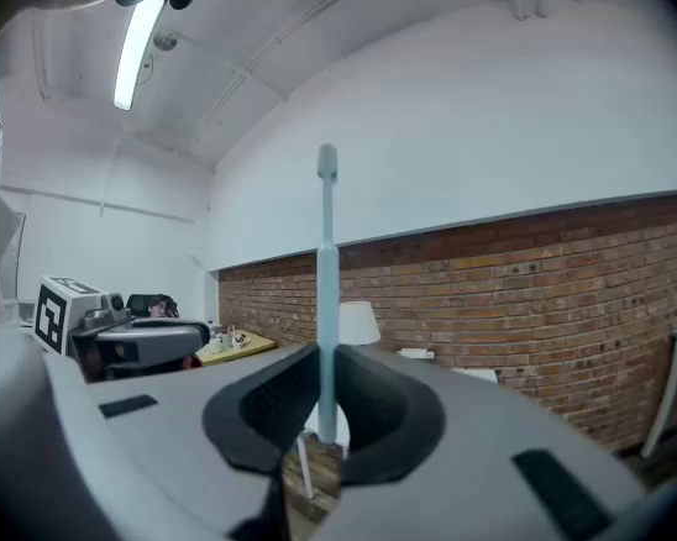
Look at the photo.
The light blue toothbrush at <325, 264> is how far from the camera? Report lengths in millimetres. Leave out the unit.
105
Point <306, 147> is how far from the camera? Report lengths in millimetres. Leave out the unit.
1176
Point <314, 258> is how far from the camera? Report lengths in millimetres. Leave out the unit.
1284
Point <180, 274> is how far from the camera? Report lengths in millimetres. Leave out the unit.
1869
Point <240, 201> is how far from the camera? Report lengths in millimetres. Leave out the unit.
1669
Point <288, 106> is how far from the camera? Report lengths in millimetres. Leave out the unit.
1350
